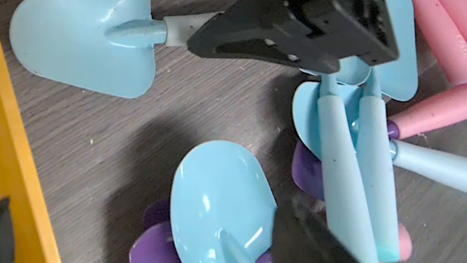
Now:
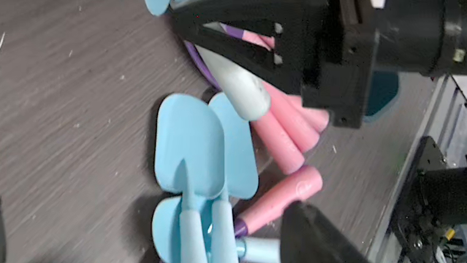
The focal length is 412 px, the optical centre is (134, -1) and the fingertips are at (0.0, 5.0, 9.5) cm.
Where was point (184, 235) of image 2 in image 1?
[325, 122]
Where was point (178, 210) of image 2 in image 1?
[315, 95]
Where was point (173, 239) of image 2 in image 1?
[311, 123]
